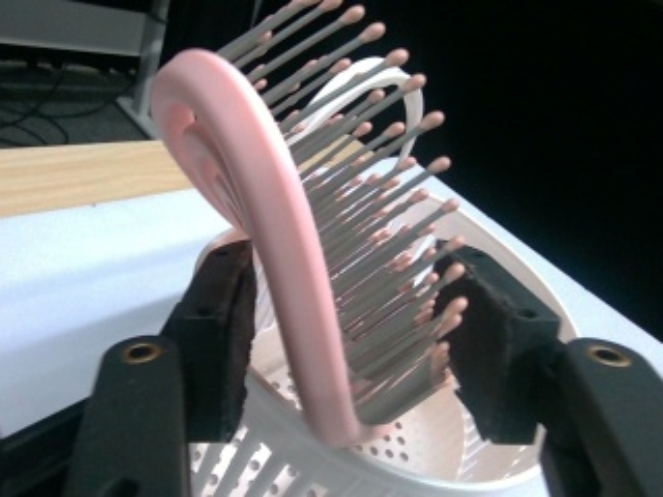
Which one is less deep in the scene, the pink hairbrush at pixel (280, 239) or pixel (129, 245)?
Going with the pink hairbrush at pixel (280, 239).
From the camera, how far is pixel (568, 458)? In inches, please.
Roughly 2.7 in.
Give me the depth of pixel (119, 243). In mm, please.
Depth: 254 mm.
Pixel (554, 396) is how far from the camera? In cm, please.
It's roughly 7.2 cm from the lens.
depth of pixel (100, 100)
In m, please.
Roughly 1.693 m from the viewpoint.
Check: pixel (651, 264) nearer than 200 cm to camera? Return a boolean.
true
